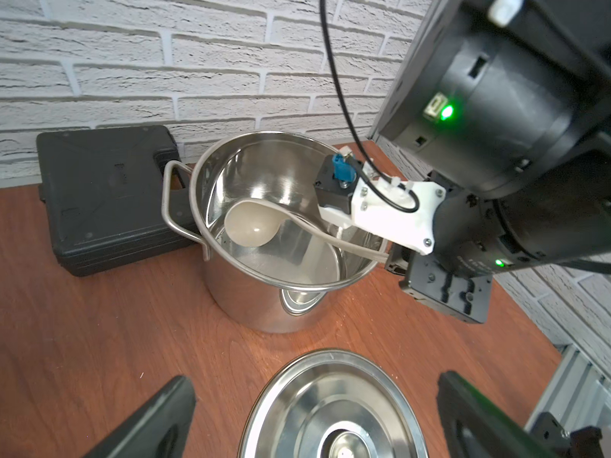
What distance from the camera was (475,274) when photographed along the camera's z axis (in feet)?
0.57

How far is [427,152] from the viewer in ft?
0.38

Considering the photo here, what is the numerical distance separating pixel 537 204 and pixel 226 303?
13.60 inches

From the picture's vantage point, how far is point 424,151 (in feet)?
0.38

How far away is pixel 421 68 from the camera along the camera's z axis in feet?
0.32

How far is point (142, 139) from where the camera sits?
0.47m

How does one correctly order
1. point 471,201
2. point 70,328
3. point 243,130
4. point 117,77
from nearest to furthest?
point 471,201, point 70,328, point 117,77, point 243,130

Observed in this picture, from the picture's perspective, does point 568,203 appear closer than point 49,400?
Yes

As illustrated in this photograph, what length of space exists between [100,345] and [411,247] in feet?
1.27

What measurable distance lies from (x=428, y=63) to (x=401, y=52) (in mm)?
723

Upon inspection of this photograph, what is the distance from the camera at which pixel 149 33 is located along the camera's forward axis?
40.8 centimetres

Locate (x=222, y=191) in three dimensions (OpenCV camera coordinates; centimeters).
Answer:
(-12.0, -5.0, 38.2)

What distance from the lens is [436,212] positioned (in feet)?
0.60

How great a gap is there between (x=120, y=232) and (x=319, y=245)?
12.37 inches

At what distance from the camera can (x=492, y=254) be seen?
0.15 metres

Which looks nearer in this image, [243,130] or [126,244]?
[126,244]

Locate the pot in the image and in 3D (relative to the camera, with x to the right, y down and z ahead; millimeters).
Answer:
(274, 310), at (-38, 96, 324)

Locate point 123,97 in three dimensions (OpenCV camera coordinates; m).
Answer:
(-0.303, -0.205, 0.450)
